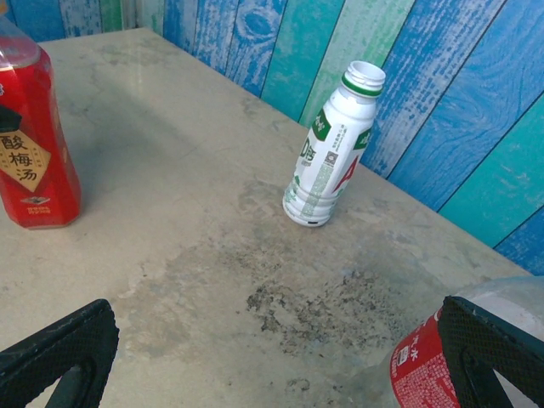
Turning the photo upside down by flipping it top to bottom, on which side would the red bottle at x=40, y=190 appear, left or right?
left
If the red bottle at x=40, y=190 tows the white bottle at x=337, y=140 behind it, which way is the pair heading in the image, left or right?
left
